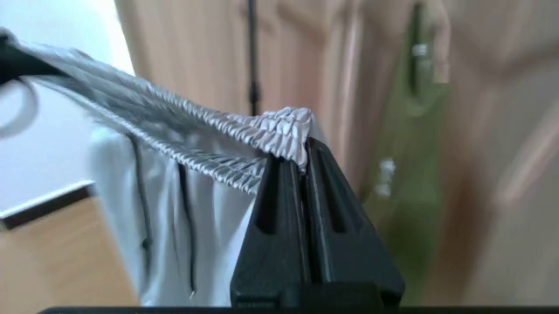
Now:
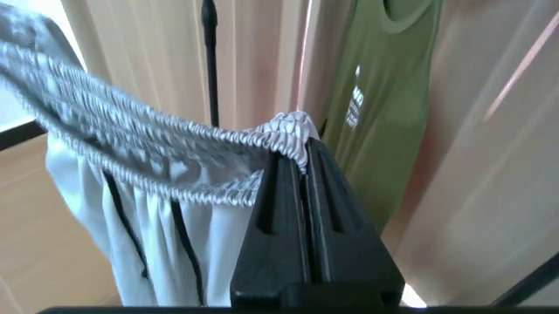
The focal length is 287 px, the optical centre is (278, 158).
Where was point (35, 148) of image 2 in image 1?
[99, 206]
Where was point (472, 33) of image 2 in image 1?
[507, 104]
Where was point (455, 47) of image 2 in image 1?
[492, 117]
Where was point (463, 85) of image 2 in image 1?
[506, 152]
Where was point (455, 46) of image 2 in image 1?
[492, 116]
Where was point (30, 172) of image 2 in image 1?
[93, 228]
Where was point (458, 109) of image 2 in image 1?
[505, 176]
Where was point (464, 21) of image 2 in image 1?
[497, 93]
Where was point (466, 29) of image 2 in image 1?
[501, 100]
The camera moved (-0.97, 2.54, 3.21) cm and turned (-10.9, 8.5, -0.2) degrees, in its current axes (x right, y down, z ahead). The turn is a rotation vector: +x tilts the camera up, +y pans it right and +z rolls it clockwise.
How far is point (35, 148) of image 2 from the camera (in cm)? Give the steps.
Same point in image 1: (99, 206)
Lens distortion: small
Without the rotation = (99, 206) rotated by (10.9, -8.5, 0.2) degrees = (36, 152)
Shift in y = 152 - 148 = 4 px, too small to triangulate
Depth by eye ≈ 147.4 cm
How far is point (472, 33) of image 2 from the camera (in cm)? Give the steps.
Same point in image 1: (507, 104)
Lens distortion: small
Without the rotation = (507, 104) rotated by (10.9, -8.5, 0.2) degrees = (454, 54)
Shift in y = 54 - 33 = 21 px
Pixels from centre = 54 - 158 = -104 px
Depth = (focal length × move down - pixels from centre × move ahead) / shift = (287 × 2.54 - (-104) × 3.21) / 21 = (728.98 - (-333.84)) / 21 = 1062.82 / 21 = 50.6 cm
